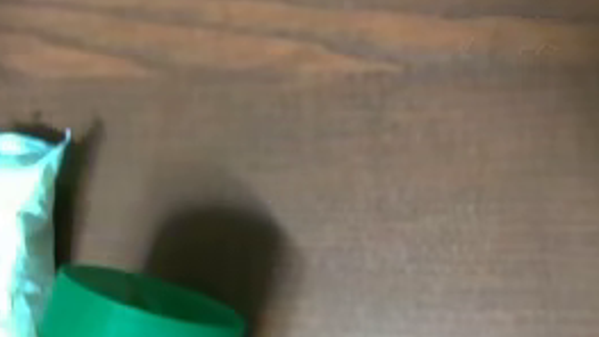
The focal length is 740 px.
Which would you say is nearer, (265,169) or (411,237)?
(411,237)

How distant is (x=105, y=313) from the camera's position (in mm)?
237

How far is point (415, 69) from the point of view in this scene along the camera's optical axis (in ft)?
0.932

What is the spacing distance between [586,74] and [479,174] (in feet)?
0.178

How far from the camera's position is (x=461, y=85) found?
0.908 feet

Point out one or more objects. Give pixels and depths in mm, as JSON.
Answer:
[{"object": "green lid", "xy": [146, 333], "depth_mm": 235}]

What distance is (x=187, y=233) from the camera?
0.307 meters

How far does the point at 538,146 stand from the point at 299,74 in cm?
10.0

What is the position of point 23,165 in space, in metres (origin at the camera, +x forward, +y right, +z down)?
(0.308, -0.106, -0.001)

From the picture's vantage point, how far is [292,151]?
0.973 feet

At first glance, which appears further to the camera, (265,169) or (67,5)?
(67,5)

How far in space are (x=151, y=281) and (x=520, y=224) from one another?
0.136 metres

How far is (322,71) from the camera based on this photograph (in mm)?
298

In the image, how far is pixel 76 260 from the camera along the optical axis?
12.68 inches

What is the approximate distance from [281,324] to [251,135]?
0.076 m

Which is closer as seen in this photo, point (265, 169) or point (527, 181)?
point (527, 181)

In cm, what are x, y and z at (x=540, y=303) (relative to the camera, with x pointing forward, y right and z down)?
(25.4, 8.6, 4.8)

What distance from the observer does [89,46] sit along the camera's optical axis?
0.338 m
